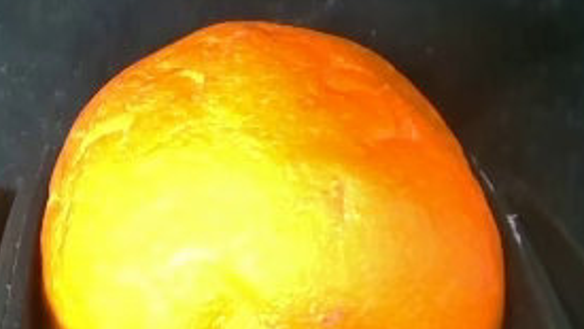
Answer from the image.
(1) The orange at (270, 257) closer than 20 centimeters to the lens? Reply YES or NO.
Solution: YES
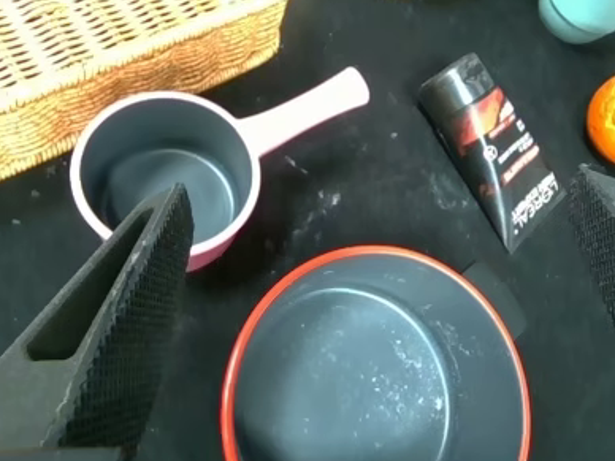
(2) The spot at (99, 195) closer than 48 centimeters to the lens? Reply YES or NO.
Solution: YES
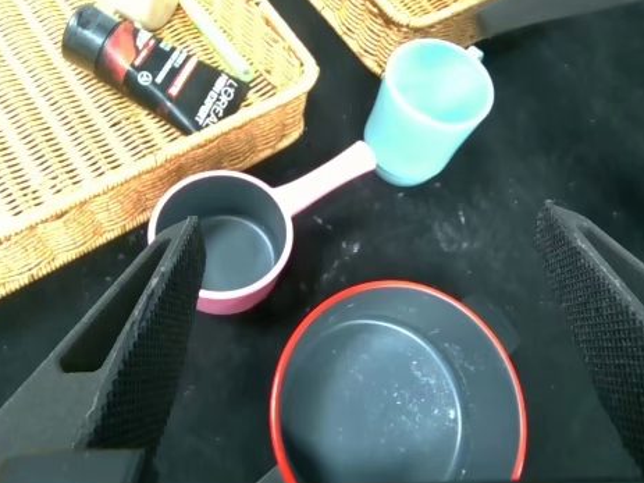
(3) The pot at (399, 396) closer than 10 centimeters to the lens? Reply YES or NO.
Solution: NO
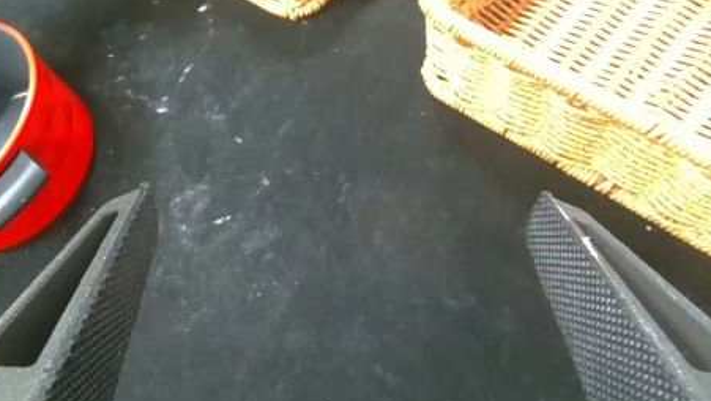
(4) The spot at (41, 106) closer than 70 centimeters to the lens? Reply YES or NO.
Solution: YES
